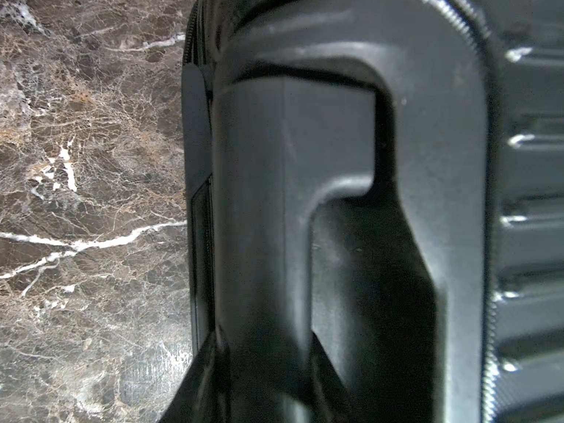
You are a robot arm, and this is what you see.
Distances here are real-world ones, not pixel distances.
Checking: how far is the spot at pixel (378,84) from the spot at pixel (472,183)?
About 39 millimetres.

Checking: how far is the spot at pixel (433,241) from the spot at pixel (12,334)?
About 347 millimetres.

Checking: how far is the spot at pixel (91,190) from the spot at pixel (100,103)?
About 81 millimetres.

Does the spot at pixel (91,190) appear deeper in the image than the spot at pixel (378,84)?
Yes.

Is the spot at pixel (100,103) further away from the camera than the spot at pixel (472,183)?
Yes.

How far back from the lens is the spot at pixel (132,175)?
About 234 millimetres.

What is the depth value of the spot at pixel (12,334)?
About 214 millimetres.

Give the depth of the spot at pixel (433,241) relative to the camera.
About 74 millimetres.

